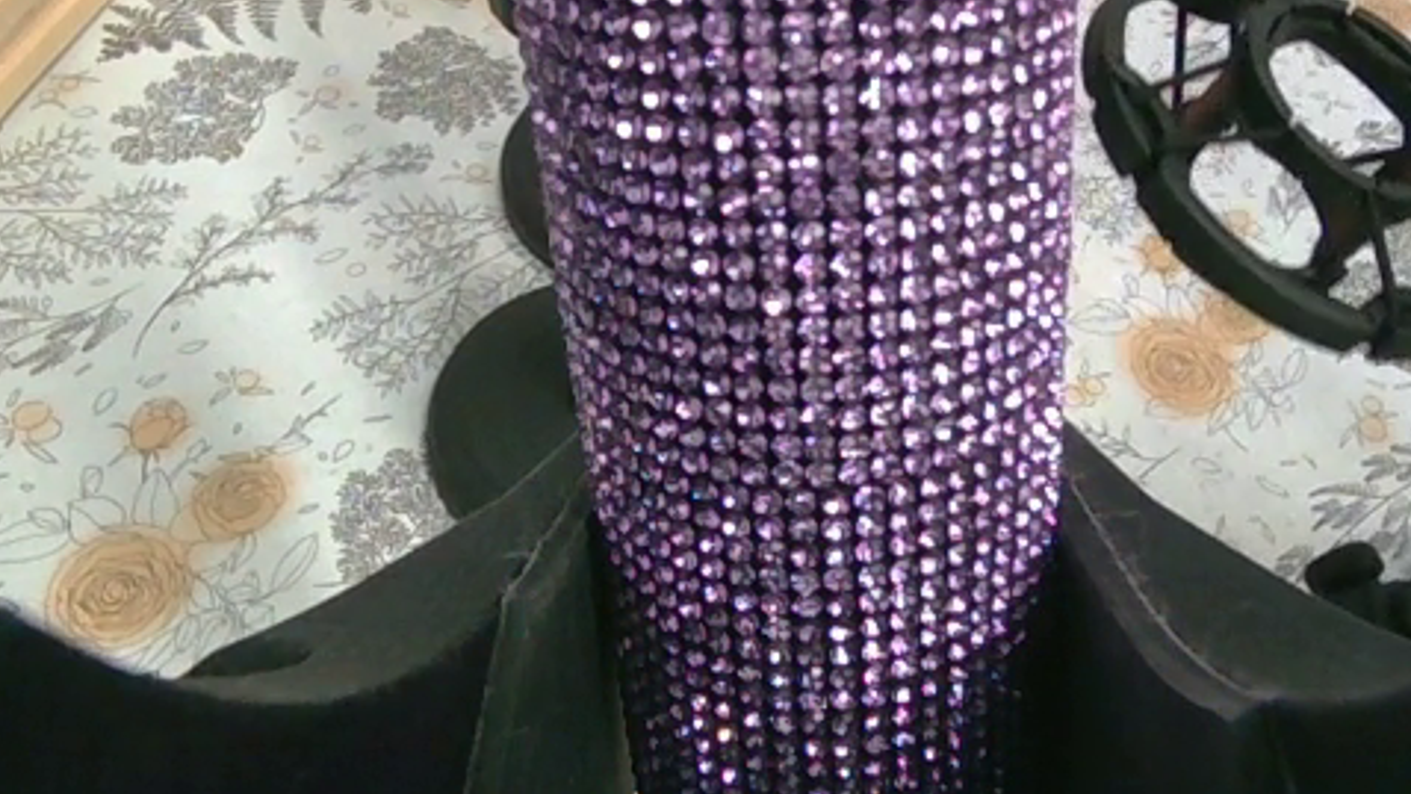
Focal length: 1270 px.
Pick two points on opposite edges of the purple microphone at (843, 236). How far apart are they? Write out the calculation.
Physical span ≈ 3.7 cm
Edges: (550, 236), (1070, 236)
Apparent span = 1070 − 550 = 520 px
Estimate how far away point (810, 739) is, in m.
0.095
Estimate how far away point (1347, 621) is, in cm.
7.9
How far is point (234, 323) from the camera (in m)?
0.435
